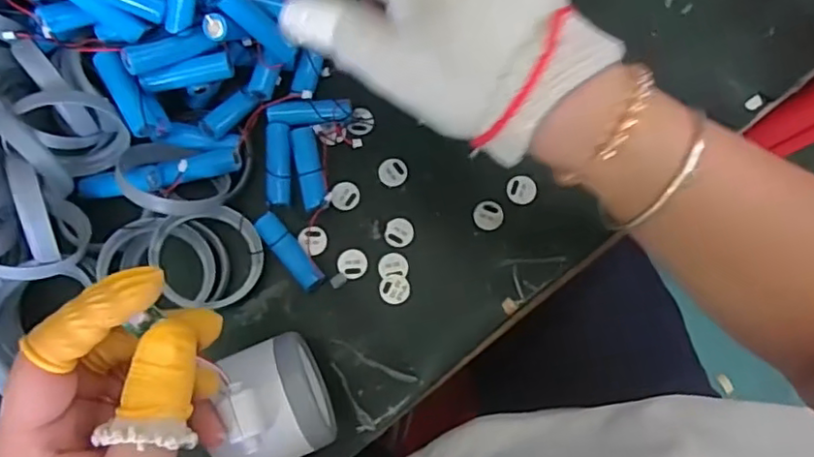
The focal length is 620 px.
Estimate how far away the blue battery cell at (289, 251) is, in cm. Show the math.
Edges: (259, 217), (318, 285)
Physical size ≈ 4.9 cm
Apparent size = √((318 - 259)² + (285 - 217)²) = 90 px
Depth = focal length · physical size / apparent size = 620 · 4.9 / 90 = 33.8 cm
